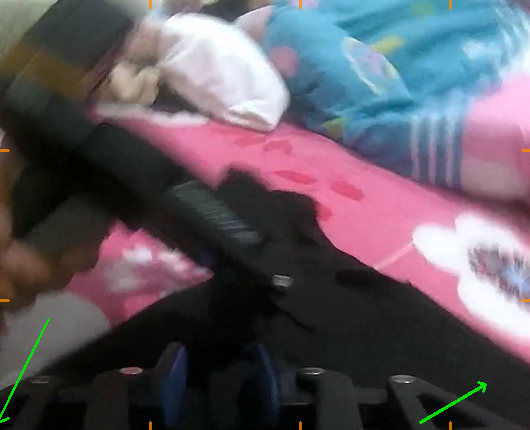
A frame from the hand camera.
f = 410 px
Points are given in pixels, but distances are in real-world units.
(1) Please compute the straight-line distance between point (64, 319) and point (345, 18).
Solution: Roughly 78.6cm
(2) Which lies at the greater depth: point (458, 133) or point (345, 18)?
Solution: Point (345, 18)
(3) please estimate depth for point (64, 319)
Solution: Roughly 20.5cm
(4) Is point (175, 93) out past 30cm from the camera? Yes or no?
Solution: Yes
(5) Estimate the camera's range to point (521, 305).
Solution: Roughly 33.7cm
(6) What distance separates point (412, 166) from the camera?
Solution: Roughly 56.3cm
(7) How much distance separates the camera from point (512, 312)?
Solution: Roughly 32.4cm
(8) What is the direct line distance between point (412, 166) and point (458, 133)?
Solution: Roughly 8.4cm
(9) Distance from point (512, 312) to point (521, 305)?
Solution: Roughly 2.3cm
